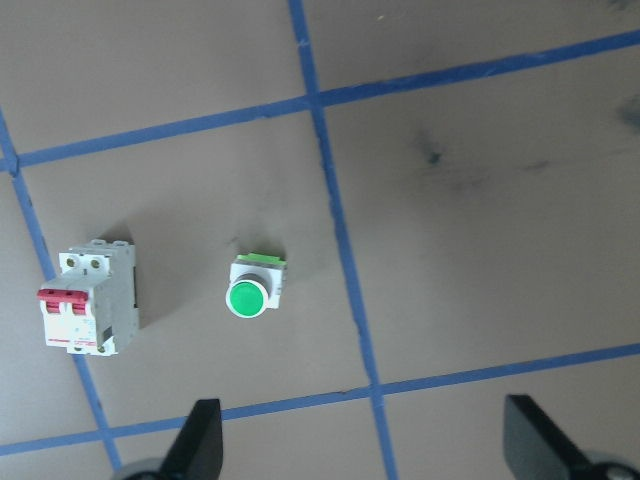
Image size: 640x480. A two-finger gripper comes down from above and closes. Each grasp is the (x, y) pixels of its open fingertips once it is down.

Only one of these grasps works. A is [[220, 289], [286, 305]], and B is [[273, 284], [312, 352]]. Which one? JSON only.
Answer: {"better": "A", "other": "finger_hits_object"}

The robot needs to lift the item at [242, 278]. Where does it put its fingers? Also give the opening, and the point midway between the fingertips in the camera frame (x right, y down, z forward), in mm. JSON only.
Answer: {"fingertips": [[213, 277], [297, 290]], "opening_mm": 61, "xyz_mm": [-51, 34, 334]}

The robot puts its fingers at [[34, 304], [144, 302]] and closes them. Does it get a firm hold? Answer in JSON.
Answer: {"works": true}

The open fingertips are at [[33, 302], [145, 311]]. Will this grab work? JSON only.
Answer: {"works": true}

